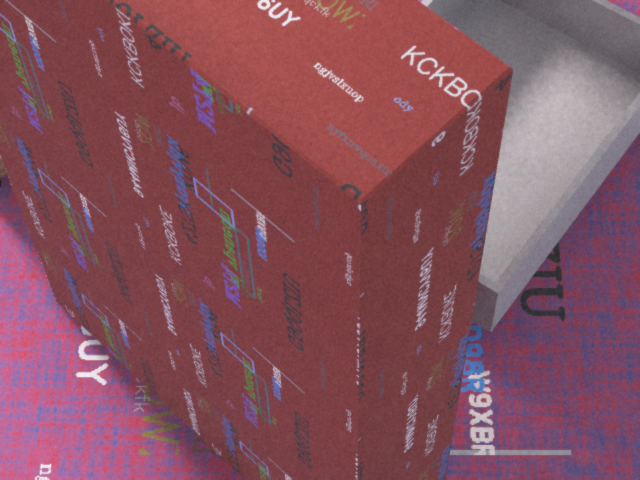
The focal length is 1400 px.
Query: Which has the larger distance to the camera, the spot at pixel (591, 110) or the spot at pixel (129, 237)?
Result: the spot at pixel (591, 110)
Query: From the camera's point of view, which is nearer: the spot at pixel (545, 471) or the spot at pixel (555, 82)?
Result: the spot at pixel (545, 471)
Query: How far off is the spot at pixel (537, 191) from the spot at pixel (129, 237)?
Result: 255 mm
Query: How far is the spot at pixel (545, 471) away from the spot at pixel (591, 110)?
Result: 193 mm
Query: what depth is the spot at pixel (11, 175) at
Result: 556 mm
